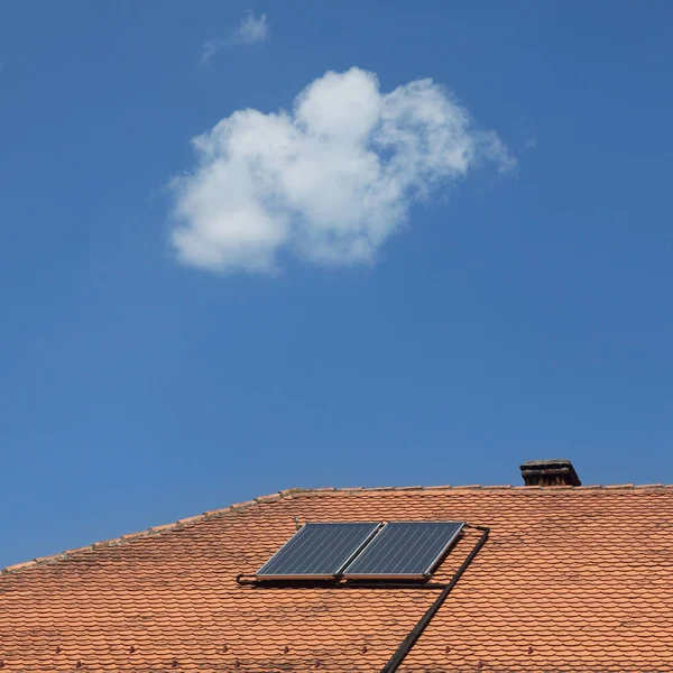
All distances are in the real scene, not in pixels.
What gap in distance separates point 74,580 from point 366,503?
5.87 meters

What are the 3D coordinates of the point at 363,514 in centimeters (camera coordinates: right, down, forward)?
(54, 347, 2138)

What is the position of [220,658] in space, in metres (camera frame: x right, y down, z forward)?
(-1.69, 4.70, 15.97)

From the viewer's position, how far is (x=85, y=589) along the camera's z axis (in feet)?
63.0

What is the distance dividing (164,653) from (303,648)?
83.8 inches

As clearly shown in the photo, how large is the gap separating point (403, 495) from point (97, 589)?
21.0 ft

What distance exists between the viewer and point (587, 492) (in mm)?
21109

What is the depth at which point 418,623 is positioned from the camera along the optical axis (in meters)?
16.3

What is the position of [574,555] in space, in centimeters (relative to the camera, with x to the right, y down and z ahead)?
(398, 366, 1830)

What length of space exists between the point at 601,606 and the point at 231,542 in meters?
7.27

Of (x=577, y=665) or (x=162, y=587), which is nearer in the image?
(x=577, y=665)

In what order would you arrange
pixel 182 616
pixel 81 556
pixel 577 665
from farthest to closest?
pixel 81 556 > pixel 182 616 > pixel 577 665

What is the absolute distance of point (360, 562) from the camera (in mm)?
18359

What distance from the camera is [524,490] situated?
21641 mm

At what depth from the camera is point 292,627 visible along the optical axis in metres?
16.7

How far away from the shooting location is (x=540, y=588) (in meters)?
17.2

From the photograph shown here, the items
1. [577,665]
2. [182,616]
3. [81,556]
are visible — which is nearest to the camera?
[577,665]

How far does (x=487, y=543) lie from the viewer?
19.1 metres

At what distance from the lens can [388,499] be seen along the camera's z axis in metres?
22.0

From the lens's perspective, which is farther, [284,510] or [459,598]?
[284,510]

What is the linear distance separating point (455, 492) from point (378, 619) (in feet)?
18.7

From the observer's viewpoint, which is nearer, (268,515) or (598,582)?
(598,582)

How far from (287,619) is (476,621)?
293 centimetres
